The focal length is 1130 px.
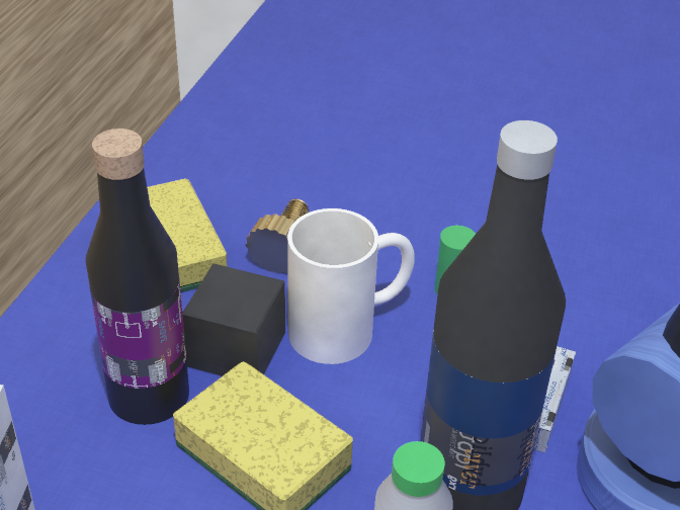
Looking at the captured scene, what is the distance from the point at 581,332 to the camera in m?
0.910

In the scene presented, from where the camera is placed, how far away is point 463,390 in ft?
2.229

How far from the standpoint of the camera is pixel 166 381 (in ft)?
2.647

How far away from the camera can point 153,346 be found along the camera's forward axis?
0.777 metres

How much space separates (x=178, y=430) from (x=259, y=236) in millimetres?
199

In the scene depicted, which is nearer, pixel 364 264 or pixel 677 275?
pixel 364 264

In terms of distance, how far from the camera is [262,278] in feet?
2.825

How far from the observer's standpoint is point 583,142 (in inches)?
43.59

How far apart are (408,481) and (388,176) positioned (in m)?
0.460

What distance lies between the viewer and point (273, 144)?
1.089 meters

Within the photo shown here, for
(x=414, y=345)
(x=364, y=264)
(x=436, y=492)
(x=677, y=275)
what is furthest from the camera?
(x=677, y=275)

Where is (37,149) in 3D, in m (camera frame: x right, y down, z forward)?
(-0.399, -0.140, 1.505)

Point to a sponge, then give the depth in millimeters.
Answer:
(263,441), 774 millimeters

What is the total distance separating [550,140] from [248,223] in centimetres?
45.2

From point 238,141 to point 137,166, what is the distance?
1.306 feet

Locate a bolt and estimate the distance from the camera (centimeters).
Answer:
[273,237], 92.7 centimeters

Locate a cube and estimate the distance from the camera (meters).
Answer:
(234, 320), 0.827 meters

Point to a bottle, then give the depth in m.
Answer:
[497, 334], 0.642 m

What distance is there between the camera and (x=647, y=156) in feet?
3.585

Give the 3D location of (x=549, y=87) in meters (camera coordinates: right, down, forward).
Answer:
(0.220, -0.175, 1.178)
